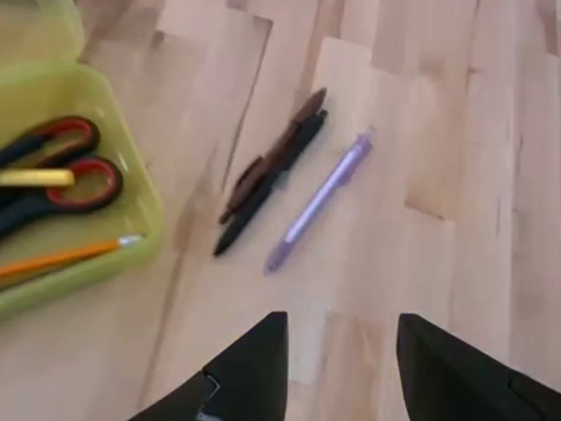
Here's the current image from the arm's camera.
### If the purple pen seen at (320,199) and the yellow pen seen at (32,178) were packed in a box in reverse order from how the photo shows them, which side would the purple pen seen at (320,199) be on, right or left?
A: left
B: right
A

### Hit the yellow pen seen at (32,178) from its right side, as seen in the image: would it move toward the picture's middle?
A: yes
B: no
B

